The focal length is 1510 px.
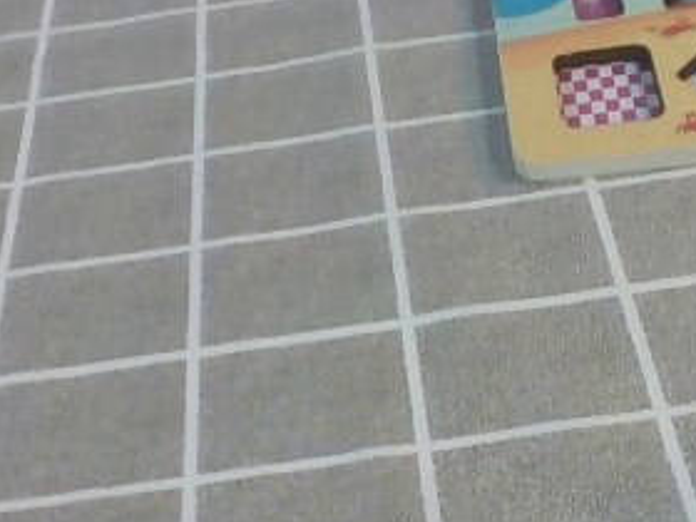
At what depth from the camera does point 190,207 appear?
379mm

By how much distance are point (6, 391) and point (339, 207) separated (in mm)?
90

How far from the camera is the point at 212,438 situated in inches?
12.29

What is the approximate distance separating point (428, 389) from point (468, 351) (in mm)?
13

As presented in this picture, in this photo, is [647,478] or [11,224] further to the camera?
[11,224]

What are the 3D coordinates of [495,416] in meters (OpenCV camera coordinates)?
(0.030, 0.031, 0.302)

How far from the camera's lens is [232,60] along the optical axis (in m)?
0.431

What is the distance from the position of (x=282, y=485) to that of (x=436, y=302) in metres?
0.060

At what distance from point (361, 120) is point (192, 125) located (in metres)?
0.047

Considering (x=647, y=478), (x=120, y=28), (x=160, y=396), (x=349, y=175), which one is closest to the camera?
(x=647, y=478)

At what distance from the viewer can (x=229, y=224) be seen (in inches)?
14.58

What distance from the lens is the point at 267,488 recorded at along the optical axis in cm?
29.9

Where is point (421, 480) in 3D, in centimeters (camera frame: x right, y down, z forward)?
(1.4, 4.3, 29.2)

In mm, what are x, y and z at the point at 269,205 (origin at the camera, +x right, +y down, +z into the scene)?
(-19, -14, 373)

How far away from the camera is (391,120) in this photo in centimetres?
39.2

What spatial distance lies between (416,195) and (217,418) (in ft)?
0.269

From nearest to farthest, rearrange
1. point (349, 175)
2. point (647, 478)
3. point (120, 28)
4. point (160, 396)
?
point (647, 478) < point (160, 396) < point (349, 175) < point (120, 28)

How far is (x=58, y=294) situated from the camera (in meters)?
0.362

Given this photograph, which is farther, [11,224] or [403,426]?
[11,224]

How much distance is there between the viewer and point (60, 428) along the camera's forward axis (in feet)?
1.065

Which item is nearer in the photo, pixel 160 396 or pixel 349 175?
pixel 160 396

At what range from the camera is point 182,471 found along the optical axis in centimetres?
30.7

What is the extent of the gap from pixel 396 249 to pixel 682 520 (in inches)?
4.14
